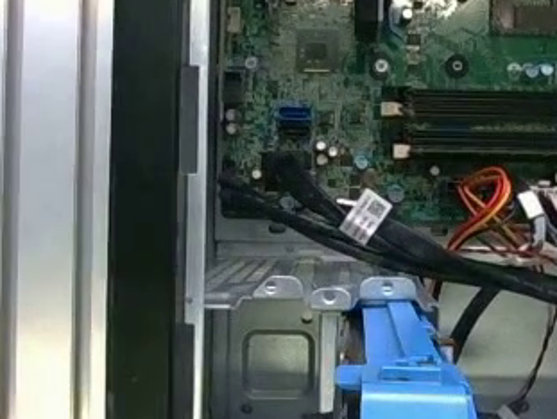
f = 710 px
Input: What's the camera's distance to the surface at <222, 27>, in cm? A rough figure will do. Reply in plain English.
Output: Its depth is about 36 cm.
Input: Please determine whether the surface at <52, 83> is closer to the camera than the surface at <135, 210>.
Output: no
Input: What's the range from the camera to the silver cage floor at <262, 353>, in cm? A rough figure will do. Reply in plain English.
Output: Maybe 38 cm.
Input: Report the depth value at the surface at <38, 199>. Answer in cm. A rough figure will do. Reply in plain English.
Output: About 39 cm.
Input: In this picture, how far from the camera is the surface at <371, 99>, in cm? A rough figure will do. Reply in plain English.
Output: It's 36 cm away.
Input: Camera-to-surface at <387, 410> range, in cm? A rough figure will do. Reply in plain English.
Output: It's about 12 cm away.
